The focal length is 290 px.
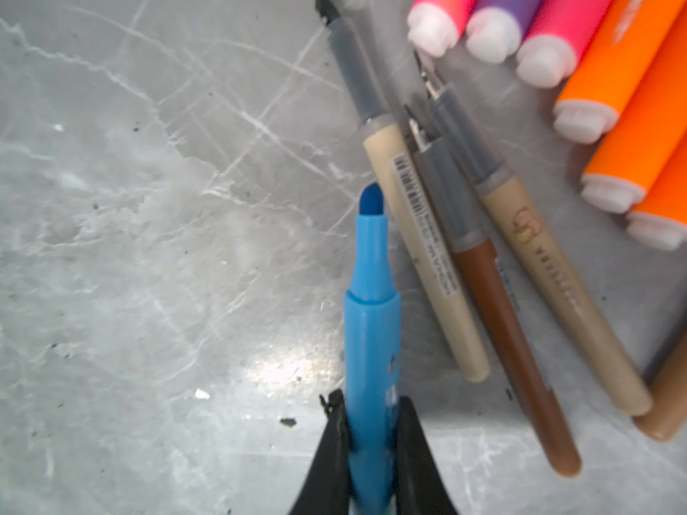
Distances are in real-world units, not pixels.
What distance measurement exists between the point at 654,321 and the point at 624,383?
0.89 inches

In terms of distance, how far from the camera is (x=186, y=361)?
122 mm

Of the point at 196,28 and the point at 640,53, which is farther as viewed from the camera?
the point at 196,28

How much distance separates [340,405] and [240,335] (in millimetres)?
48

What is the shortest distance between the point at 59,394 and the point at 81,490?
0.144 feet

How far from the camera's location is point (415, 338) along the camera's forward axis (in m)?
0.102

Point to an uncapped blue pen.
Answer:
(372,290)

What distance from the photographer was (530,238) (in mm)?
80

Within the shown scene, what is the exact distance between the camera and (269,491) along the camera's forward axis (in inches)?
4.91

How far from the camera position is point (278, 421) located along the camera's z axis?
118 millimetres

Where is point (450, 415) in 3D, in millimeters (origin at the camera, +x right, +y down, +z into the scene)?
(40, 54, 105)

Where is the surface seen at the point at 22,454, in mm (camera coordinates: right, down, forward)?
(-146, 84, 146)

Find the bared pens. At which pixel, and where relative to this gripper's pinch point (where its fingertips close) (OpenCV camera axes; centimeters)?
(549, 276), offset (5.3, -4.3, -1.5)

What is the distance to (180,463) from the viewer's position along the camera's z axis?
0.429 feet

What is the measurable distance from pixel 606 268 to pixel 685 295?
25 millimetres

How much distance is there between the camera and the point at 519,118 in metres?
0.085

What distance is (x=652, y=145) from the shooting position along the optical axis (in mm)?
67

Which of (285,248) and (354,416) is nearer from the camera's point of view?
(354,416)

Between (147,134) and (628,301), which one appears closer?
(628,301)
